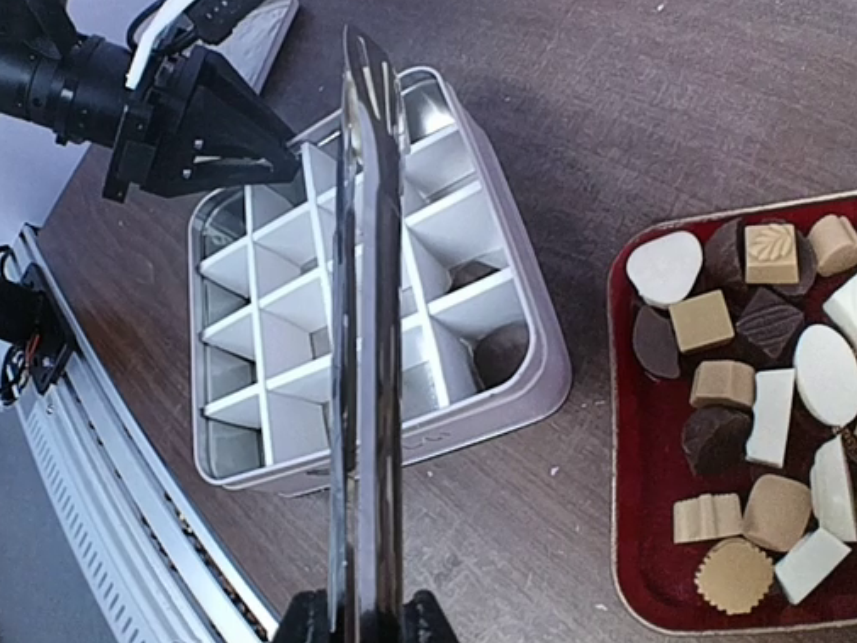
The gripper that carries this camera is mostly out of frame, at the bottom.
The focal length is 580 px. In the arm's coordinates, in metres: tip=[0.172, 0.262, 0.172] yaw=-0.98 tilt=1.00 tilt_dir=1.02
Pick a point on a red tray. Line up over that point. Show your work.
Red tray: pixel (655, 569)
Spot straight below the gripper: (574, 576)
Error right in the picture ≈ 0.035 m
Error up in the picture ≈ -0.001 m
Picture right, in the arm's axes = (cos(yaw), sin(yaw)) = (cos(-0.98), sin(-0.98)) = (0.557, -0.830)
Picture up, in the arm's axes = (-sin(yaw), cos(yaw)) = (0.830, 0.557)
Move = error right × picture right + error up × picture up = 0.035 × (0.557, -0.830) + (-0.001) × (0.830, 0.557) = (0.019, -0.030) m
Target = tip + move = (0.172, 0.262) + (0.019, -0.030) = (0.191, 0.232) m
Length of the move = √(0.019² + (-0.030)²) = 0.036 m
Already lined up (within 0.02 m)? 0.036 ≥ 0.02, so no
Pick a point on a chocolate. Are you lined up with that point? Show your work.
Chocolate: pixel (715, 433)
Spot straight below the gripper: (574, 576)
Error right in the picture ≈ 0.067 m
Error up in the picture ≈ 0.044 m
Picture right, in the arm's axes = (cos(yaw), sin(yaw)) = (cos(-0.98), sin(-0.98)) = (0.557, -0.830)
Picture up, in the arm's axes = (-sin(yaw), cos(yaw)) = (0.830, 0.557)
Move = error right × picture right + error up × picture up = 0.067 × (0.557, -0.830) + 0.044 × (0.830, 0.557) = (0.074, -0.031) m
Target = tip + move = (0.172, 0.262) + (0.074, -0.031) = (0.246, 0.231) m
Length of the move = √(0.074² + (-0.031)²) = 0.080 m
Lined up (within 0.02 m)? 0.080 ≥ 0.02, so no
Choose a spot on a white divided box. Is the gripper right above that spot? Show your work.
White divided box: pixel (258, 238)
Spot straight below the gripper: (574, 576)
Error right in the picture ≈ -0.132 m
Error up in the picture ≈ 0.182 m
Picture right, in the arm's axes = (cos(yaw), sin(yaw)) = (cos(-0.98), sin(-0.98)) = (0.557, -0.830)
Picture up, in the arm's axes = (-sin(yaw), cos(yaw)) = (0.830, 0.557)
Move = error right × picture right + error up × picture up = -0.132 × (0.557, -0.830) + 0.182 × (0.830, 0.557) = (0.078, 0.211) m
Target = tip + move = (0.172, 0.262) + (0.078, 0.211) = (0.250, 0.473) m
Length of the move = √(0.078² + 0.211²) = 0.225 m
Lined up (within 0.02 m)? 0.225 ≥ 0.02, so no
